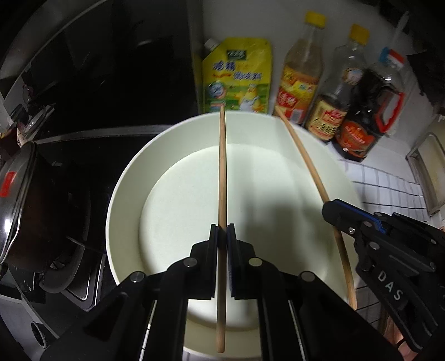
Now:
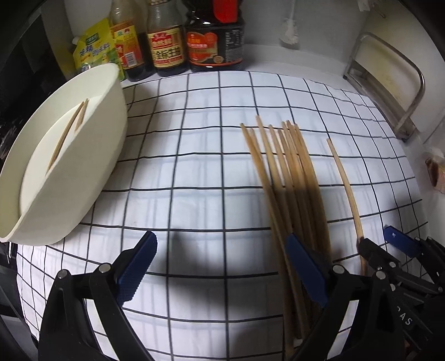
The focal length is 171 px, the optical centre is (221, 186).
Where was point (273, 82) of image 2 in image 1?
[386, 183]
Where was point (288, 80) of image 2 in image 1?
[391, 180]
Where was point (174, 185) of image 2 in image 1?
hidden
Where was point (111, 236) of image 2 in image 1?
hidden
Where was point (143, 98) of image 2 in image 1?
hidden
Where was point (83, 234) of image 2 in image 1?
hidden
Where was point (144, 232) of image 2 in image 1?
hidden
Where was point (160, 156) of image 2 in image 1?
hidden
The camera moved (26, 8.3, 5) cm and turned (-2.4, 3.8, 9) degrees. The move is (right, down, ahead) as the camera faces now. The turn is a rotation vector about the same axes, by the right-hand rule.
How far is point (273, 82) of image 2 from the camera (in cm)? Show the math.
Match in image 1: (386, 183)
Lens distortion: too large to triangulate
Estimated depth ≈ 21.2 cm
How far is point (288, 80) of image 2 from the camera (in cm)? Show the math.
Match in image 1: (391, 180)
Lens distortion: too large to triangulate
Estimated depth ≈ 21.5 cm
